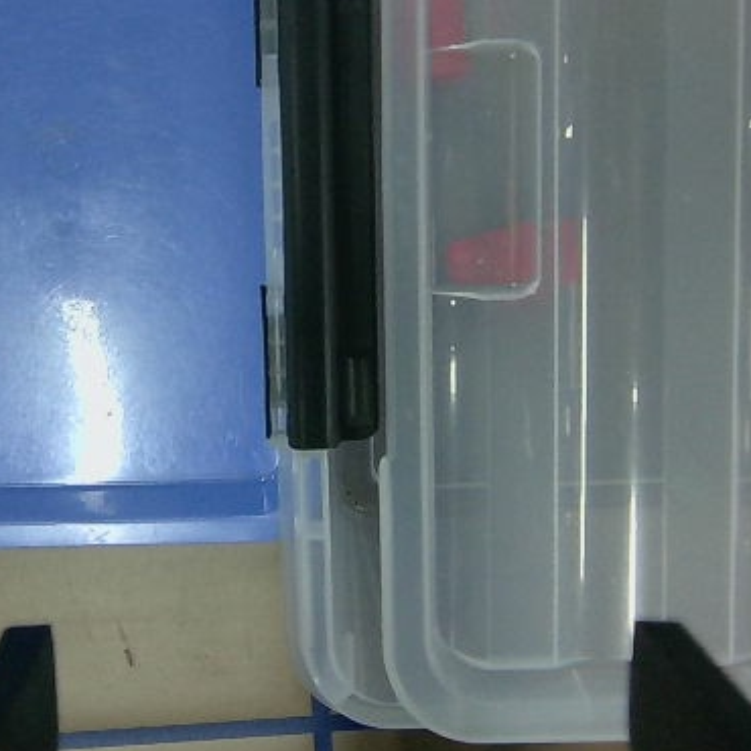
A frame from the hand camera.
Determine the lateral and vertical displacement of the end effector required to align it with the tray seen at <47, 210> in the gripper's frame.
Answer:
12.9 cm to the left; 6.6 cm up
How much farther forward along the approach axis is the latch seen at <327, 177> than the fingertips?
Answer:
15.8 cm
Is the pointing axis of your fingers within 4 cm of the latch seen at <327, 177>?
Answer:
no
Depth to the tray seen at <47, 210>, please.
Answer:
48.1 cm
